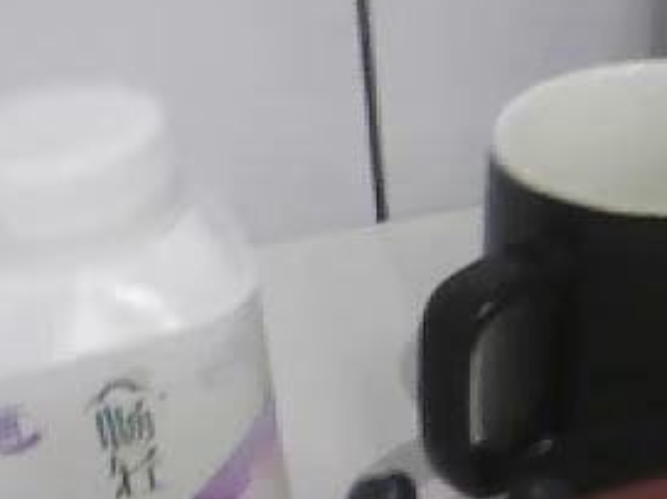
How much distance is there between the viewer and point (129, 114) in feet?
0.708

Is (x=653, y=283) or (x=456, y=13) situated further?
(x=456, y=13)

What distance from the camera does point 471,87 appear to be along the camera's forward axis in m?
0.414

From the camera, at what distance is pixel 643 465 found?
0.860 ft

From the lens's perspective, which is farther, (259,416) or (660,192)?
(660,192)

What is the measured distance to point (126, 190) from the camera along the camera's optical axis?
0.669ft

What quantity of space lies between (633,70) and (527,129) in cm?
3.6

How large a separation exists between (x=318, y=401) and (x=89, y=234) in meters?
0.146

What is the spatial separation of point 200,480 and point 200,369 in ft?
0.073

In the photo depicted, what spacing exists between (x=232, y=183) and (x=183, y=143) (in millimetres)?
21

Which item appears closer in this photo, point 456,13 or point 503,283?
point 503,283

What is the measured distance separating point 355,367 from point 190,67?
115mm

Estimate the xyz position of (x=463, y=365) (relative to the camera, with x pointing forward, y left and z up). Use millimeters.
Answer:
(243, -26, -23)

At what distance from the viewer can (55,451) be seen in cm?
20.7

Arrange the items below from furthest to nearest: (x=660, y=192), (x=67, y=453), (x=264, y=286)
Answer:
(x=264, y=286) → (x=660, y=192) → (x=67, y=453)

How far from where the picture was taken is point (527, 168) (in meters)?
0.277

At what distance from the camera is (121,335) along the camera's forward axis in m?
0.203

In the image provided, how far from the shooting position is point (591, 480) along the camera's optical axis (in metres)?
0.269

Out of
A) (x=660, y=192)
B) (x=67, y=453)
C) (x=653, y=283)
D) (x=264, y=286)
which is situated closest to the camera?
(x=67, y=453)

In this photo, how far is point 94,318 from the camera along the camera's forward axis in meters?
0.203

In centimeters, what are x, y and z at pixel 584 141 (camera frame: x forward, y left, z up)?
(29.9, -6.3, 2.7)

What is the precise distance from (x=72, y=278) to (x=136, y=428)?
0.092 feet

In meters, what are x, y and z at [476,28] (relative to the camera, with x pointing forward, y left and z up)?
(0.405, -0.048, 0.075)
